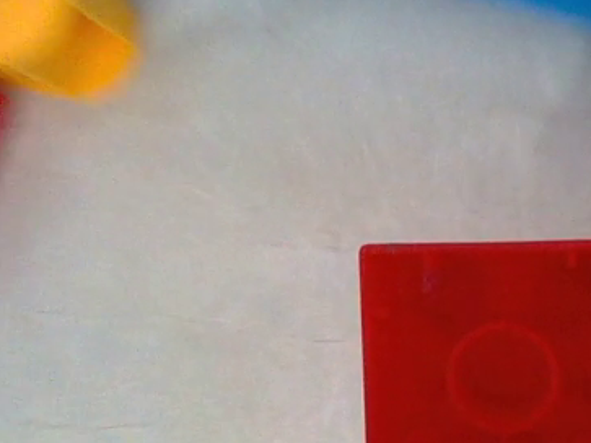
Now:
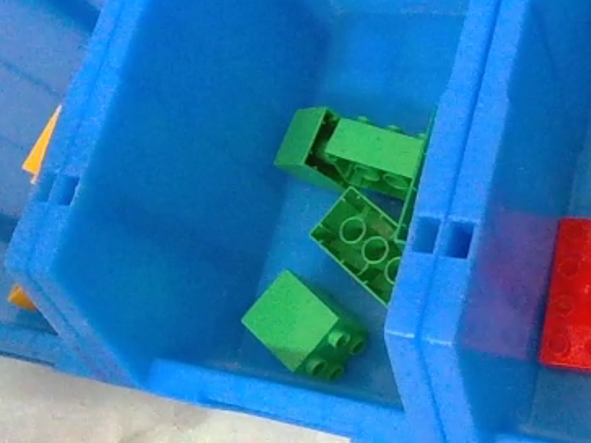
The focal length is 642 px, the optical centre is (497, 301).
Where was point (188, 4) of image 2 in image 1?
out of view
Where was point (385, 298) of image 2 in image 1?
out of view
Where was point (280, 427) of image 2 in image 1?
[469, 44]
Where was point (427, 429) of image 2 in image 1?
out of view
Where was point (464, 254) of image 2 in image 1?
out of view
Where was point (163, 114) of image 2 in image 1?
out of view
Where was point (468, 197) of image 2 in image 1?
out of view
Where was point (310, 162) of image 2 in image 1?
out of view
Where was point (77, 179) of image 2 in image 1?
out of view
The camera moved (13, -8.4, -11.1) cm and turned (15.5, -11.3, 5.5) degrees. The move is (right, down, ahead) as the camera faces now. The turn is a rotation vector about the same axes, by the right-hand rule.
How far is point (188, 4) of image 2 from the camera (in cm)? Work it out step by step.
In image 1: out of view, so can't triangulate
Depth ≈ 26.1 cm
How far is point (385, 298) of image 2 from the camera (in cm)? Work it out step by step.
In image 1: out of view, so can't triangulate
Depth ≈ 28.9 cm
